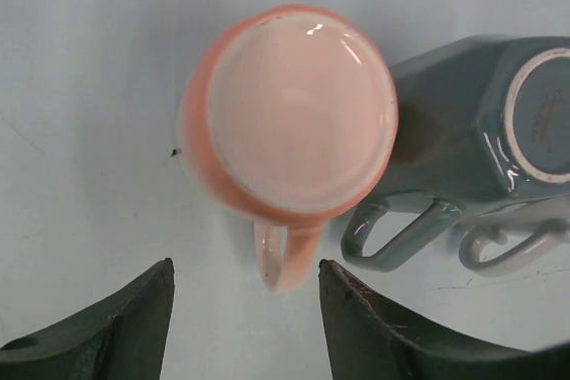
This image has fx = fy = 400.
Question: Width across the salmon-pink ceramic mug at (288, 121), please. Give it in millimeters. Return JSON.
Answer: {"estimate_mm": 78}

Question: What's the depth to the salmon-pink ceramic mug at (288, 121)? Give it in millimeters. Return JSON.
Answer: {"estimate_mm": 139}

